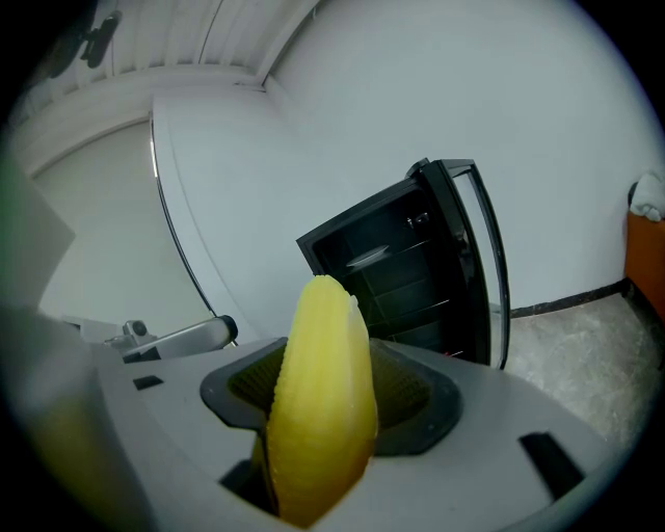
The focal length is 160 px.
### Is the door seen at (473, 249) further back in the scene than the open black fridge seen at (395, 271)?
no

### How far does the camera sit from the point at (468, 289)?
30.2 cm or so.

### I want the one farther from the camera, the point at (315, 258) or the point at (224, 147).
The point at (224, 147) is more distant.

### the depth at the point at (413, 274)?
The point at (413, 274) sits about 65.1 cm away.

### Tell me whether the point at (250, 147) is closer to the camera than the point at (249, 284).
no

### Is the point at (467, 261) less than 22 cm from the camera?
no

